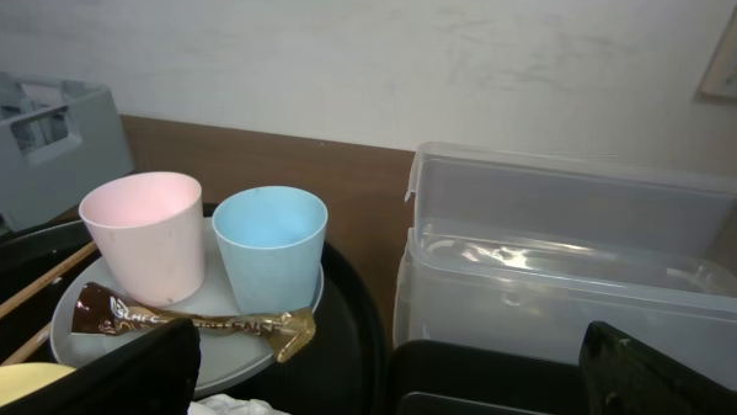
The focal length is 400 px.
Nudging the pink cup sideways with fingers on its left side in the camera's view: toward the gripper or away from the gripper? Toward the gripper
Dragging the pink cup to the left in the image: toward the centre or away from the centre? Away from the centre
